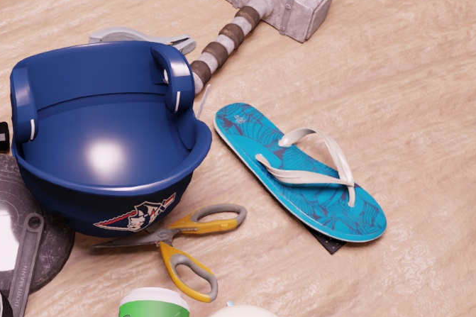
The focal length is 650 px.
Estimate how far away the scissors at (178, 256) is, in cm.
85.0
